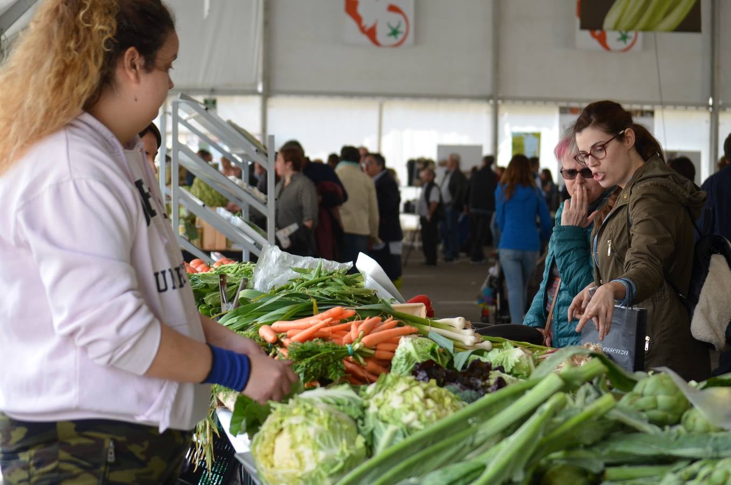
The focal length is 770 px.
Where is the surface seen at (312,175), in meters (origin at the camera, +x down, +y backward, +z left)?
(-0.66, -7.70, 0.53)

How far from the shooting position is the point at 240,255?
697 cm

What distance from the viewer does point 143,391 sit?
1396 millimetres

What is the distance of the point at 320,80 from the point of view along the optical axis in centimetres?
1479

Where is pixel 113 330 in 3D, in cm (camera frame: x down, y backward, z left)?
(15, -128, 42)

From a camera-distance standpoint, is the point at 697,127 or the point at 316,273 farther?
the point at 697,127

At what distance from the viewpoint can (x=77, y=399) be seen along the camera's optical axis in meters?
1.36

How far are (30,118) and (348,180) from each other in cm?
716

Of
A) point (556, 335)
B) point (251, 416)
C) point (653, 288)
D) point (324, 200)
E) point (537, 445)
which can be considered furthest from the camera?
point (324, 200)

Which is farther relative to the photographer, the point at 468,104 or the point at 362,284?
the point at 468,104

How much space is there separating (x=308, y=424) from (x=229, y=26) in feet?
45.8

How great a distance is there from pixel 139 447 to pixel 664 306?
1.88 m

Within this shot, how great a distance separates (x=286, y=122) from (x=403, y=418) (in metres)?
13.8

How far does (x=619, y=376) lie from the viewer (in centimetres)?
144

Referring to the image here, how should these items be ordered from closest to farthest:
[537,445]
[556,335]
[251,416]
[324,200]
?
[537,445], [251,416], [556,335], [324,200]

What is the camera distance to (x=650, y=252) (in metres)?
2.53

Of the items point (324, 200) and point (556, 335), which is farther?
point (324, 200)

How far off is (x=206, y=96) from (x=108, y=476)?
1365 centimetres

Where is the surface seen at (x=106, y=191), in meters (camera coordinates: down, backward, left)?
(-0.09, -1.32, 0.44)

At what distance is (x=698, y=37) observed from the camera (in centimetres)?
1562

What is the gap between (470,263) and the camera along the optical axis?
1424 cm

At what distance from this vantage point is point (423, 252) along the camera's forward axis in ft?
46.0

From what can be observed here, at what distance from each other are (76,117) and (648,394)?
3.71ft
